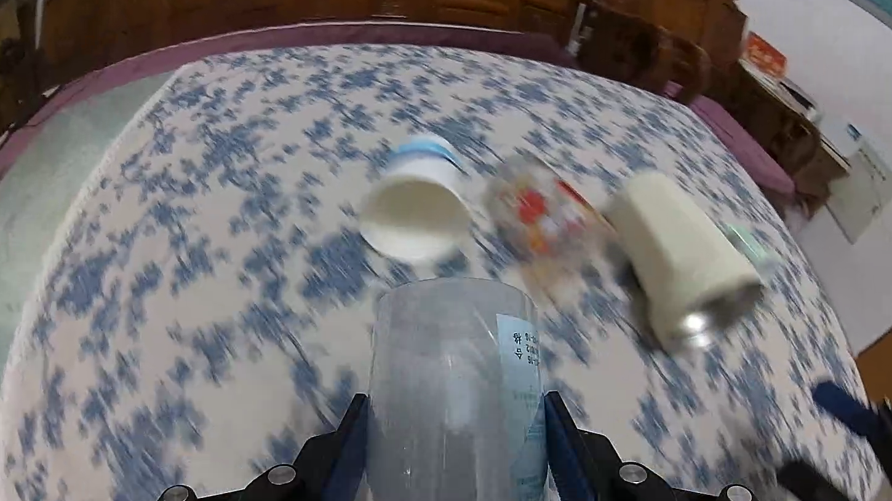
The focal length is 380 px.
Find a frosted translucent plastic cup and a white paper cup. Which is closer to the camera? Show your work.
Frosted translucent plastic cup: pixel (457, 455), depth ≈ 8.7 cm
White paper cup: pixel (416, 214), depth ≈ 23.9 cm
Comparison: 8.7 < 23.9
Closer to the camera: frosted translucent plastic cup
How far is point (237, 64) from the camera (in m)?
0.41
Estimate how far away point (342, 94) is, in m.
0.38
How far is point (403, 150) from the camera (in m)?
0.26
